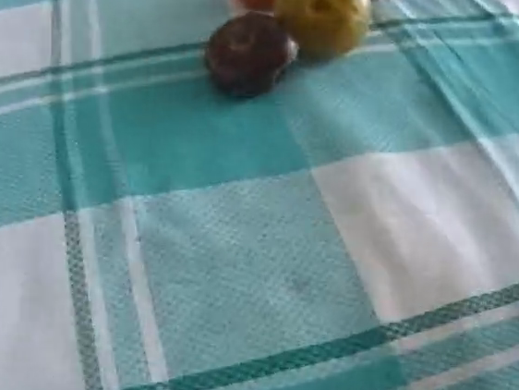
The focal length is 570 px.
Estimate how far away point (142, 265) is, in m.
0.195
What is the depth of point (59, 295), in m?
0.183
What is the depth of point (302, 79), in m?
0.265
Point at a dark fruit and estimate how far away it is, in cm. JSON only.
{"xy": [249, 52], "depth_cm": 23.7}
